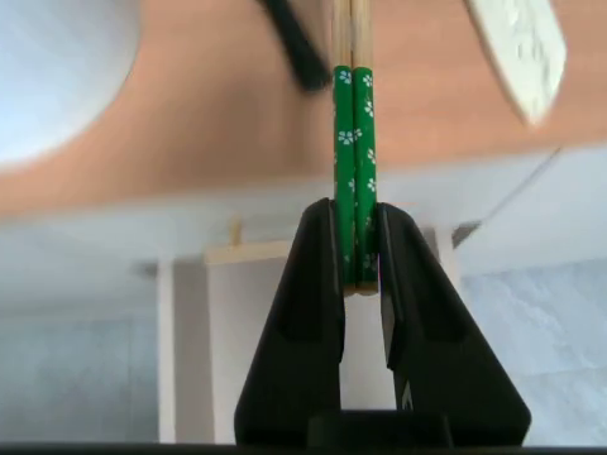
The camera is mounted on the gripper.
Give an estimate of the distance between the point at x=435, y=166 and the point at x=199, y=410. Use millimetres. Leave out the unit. 452
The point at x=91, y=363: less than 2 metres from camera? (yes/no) yes
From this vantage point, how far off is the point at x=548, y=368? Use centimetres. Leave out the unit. 91.3
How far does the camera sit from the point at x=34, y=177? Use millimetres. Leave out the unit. 288
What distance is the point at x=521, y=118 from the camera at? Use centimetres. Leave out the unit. 27.3
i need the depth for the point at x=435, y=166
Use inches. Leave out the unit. 10.7
